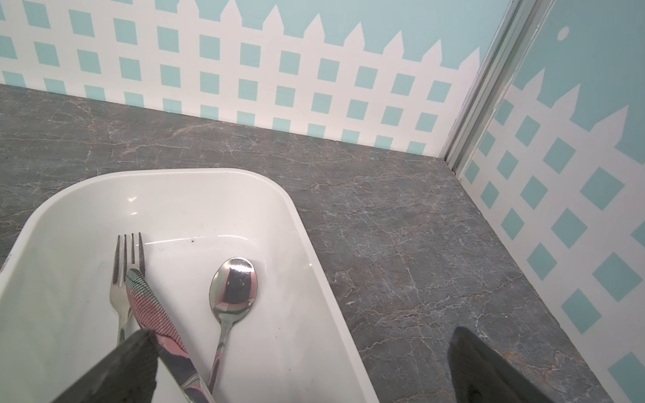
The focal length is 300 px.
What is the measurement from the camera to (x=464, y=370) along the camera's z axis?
0.09m

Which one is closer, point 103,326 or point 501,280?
point 103,326

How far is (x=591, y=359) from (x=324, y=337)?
299 millimetres

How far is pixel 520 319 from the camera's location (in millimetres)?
284

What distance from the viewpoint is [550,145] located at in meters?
0.37

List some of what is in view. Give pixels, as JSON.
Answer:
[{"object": "white bin", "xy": [178, 174]}]

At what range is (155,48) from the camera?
410mm

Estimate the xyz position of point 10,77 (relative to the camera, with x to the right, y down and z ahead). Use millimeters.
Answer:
(-481, -178, 414)

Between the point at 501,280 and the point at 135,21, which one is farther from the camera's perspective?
the point at 135,21

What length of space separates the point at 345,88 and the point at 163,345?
15.77 inches

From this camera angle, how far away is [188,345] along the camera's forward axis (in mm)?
197

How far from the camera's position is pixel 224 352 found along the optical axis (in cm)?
20.0

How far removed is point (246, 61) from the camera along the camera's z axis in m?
0.43

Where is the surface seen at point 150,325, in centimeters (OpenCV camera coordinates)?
(-11.3, 7.5, 19.3)

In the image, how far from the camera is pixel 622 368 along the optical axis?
28.9 cm

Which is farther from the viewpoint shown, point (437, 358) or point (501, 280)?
point (501, 280)

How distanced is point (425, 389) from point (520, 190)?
302 mm

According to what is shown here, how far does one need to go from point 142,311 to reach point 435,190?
0.36m
